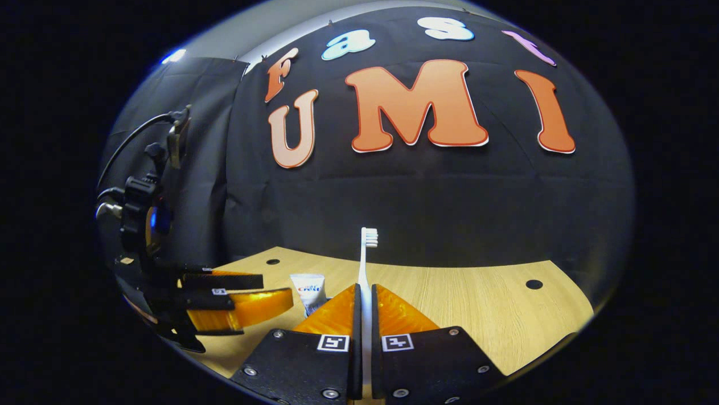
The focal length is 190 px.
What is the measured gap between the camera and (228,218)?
785 millimetres

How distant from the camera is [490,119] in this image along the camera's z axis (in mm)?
312

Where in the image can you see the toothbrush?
[365, 279]

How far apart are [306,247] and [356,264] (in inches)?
9.86

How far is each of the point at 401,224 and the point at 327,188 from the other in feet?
0.87

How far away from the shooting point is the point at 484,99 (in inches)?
11.85

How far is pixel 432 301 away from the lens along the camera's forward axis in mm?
313

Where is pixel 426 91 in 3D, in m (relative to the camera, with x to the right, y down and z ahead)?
(0.170, -0.325, 0.367)

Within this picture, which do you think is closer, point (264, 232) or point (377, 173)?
point (377, 173)

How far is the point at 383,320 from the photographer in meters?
0.08

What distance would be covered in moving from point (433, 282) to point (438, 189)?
0.27 m

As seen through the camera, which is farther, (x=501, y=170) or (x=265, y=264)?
(x=265, y=264)

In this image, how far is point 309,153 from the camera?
23.12 inches

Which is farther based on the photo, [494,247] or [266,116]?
[266,116]

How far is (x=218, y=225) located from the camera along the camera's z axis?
71.8cm

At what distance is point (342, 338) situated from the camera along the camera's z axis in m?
0.06

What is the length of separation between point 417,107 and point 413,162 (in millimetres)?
169

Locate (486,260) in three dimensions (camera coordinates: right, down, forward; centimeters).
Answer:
(35.4, 18.0, 39.7)
